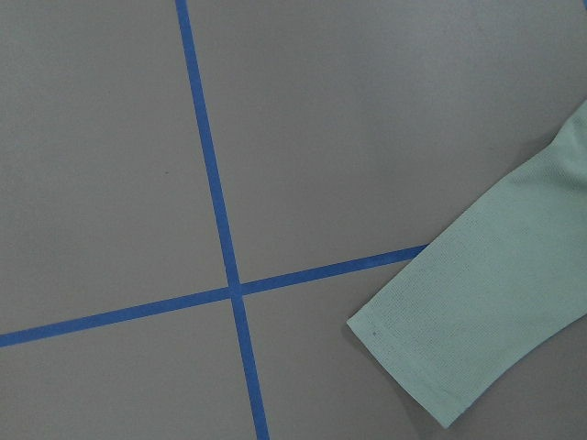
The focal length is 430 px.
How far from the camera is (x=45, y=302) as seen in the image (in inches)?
13.91

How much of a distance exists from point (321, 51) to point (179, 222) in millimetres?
206

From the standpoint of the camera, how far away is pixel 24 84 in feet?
1.239

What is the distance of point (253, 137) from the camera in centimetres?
38.5

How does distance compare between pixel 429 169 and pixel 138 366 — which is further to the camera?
pixel 429 169

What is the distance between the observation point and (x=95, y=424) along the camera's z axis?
34.3 cm

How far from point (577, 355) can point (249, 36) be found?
1.363 ft

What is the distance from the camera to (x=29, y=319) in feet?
1.150

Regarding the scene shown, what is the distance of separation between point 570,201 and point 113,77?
43.6 centimetres

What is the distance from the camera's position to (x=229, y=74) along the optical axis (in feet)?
1.286

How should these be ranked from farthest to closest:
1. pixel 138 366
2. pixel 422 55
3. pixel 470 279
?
1. pixel 422 55
2. pixel 470 279
3. pixel 138 366

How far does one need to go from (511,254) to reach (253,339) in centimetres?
24.2

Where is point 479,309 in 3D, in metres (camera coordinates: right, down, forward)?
(0.163, 0.077, 0.376)

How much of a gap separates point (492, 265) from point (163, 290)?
11.38 inches

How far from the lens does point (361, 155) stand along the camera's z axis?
390 mm

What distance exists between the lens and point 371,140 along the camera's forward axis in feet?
1.287

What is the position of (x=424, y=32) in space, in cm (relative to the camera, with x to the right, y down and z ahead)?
(12.6, -18.4, 41.2)

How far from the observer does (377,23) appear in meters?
0.410

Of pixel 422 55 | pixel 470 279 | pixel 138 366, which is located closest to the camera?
pixel 138 366

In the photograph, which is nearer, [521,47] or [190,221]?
[190,221]

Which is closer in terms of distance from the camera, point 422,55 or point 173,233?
point 173,233

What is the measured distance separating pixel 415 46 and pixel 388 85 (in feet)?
0.162

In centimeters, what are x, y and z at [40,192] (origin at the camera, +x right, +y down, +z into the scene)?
(-21.7, -2.6, 36.6)
